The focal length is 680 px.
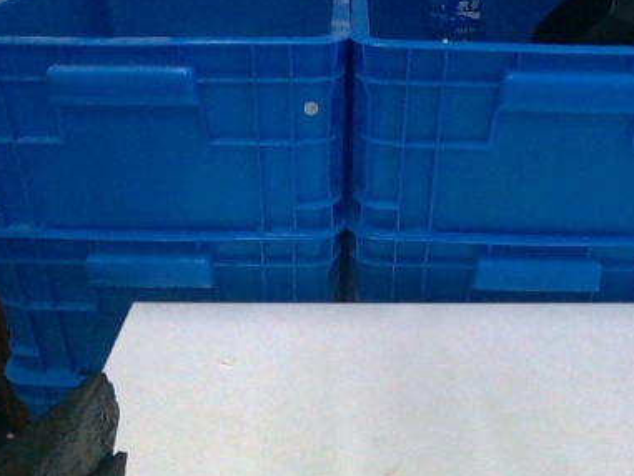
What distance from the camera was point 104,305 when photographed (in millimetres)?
582

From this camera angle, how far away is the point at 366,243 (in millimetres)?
555

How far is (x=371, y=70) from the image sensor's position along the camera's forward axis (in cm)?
48.0

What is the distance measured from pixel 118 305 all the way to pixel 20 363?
0.129 meters

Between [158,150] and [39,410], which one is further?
[39,410]

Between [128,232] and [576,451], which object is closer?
[576,451]

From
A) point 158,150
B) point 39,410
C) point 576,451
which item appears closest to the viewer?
point 576,451

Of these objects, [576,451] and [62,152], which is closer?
[576,451]

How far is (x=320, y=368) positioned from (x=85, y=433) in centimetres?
40.0

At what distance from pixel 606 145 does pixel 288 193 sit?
244 mm

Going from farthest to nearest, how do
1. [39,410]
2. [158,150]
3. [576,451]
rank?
[39,410] → [158,150] → [576,451]

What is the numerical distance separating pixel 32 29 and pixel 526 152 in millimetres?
469

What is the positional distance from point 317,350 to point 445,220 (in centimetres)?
14.8

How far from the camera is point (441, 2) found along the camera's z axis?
767 mm

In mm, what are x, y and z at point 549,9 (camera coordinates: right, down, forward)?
(295, -290, 842)

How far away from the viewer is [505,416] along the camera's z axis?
0.441 metres

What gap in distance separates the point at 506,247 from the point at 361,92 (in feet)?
0.576

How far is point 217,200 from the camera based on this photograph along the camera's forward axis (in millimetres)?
529

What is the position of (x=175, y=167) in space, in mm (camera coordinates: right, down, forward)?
(-107, -53, 515)

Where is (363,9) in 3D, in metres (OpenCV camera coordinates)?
(0.040, -0.193, 0.569)

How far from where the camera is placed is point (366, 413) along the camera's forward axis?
0.446 meters

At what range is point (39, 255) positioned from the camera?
558 millimetres

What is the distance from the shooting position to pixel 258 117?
49.0 centimetres
